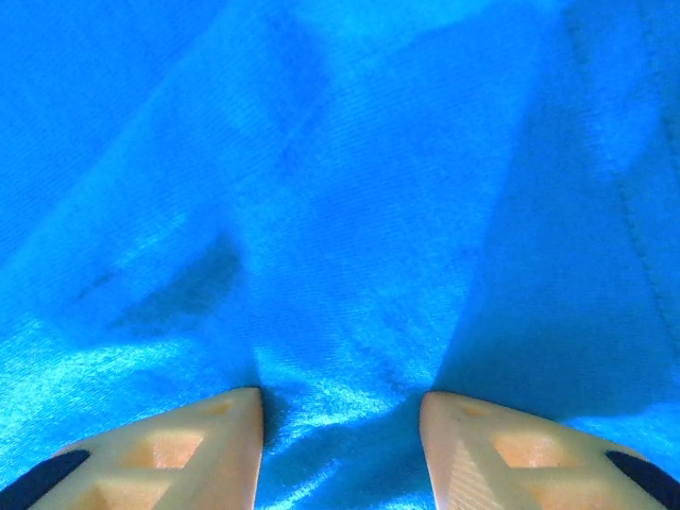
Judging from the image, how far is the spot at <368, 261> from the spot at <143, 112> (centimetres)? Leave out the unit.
4.3

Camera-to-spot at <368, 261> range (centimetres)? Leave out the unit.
7.2

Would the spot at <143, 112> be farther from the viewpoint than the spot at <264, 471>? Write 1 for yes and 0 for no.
0

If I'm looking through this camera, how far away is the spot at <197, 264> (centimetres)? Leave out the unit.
7.6

